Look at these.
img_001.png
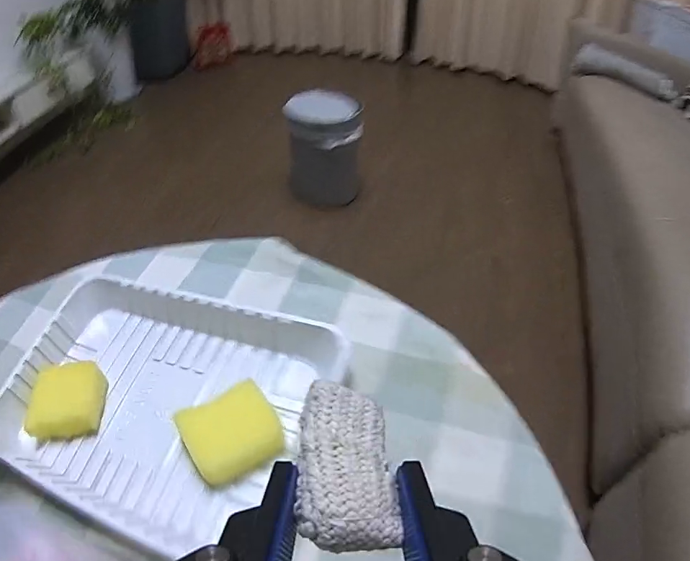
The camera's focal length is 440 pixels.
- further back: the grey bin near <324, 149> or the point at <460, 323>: grey bin near <324, 149>
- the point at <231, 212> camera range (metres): 1.280
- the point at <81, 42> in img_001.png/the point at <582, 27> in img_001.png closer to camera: point at <582, 27> in img_001.png
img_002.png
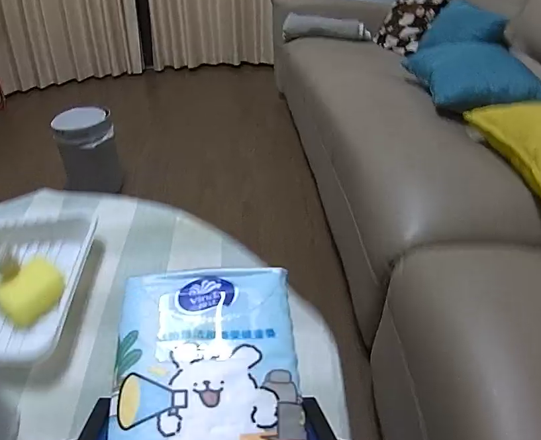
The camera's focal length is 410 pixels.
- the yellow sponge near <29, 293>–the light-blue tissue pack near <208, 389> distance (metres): 0.301
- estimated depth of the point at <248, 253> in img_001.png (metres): 0.441
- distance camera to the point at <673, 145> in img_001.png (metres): 0.949
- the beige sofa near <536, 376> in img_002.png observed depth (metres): 0.390
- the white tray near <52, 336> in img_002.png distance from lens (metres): 0.278
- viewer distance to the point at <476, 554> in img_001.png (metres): 0.067
